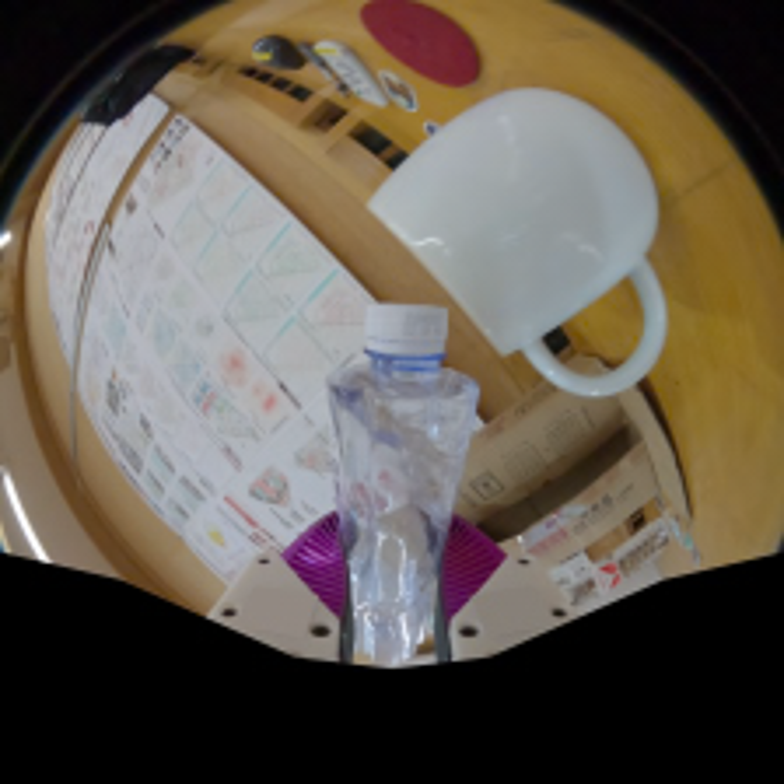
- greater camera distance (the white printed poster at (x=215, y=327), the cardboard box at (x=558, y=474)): the white printed poster
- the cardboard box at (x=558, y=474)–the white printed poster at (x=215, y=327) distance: 64.1 centimetres
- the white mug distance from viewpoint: 7.0 centimetres
